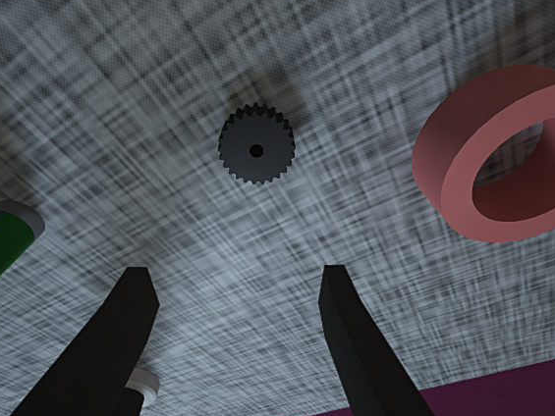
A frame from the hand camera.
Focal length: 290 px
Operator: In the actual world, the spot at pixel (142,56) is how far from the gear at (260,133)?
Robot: The distance from the spot at pixel (142,56) to the gear at (260,133) is 3.6 inches.
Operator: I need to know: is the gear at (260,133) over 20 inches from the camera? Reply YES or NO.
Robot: NO
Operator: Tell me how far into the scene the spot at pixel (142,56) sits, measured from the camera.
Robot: Along the camera's viewing axis, the spot at pixel (142,56) is 7.3 inches out.
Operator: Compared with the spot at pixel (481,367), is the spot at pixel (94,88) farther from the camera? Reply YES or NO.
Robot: NO
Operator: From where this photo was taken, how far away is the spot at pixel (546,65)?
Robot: In camera coordinates, the spot at pixel (546,65) has a depth of 7.8 inches.
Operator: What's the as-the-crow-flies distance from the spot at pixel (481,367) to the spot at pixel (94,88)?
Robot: The distance of the spot at pixel (481,367) from the spot at pixel (94,88) is about 22.7 inches.
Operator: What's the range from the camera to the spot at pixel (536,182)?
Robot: In camera coordinates, the spot at pixel (536,182) has a depth of 8.8 inches.
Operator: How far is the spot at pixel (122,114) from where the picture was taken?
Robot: Seen from the camera, the spot at pixel (122,114) lies at a depth of 8.1 inches.
